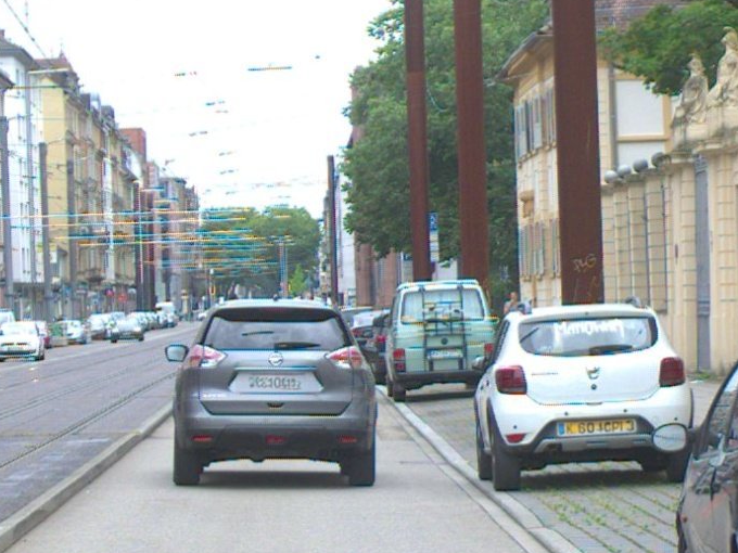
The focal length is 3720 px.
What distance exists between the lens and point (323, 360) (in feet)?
106

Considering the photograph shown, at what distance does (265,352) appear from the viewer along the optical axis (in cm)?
3233

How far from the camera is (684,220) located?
2899 inches

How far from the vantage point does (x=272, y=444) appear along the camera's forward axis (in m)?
32.3

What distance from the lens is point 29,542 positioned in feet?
76.4

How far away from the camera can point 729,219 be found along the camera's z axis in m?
66.1

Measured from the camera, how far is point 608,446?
3121 cm
